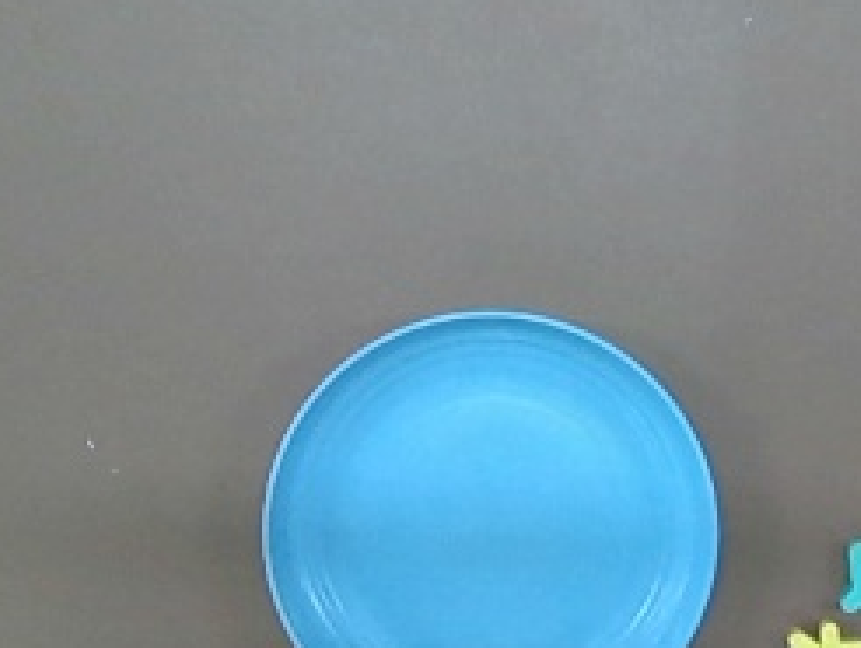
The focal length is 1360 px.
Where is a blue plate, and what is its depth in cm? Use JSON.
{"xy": [488, 492], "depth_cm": 60.7}
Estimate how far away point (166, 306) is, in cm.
59.7
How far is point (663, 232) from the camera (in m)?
0.599
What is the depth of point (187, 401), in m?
0.603
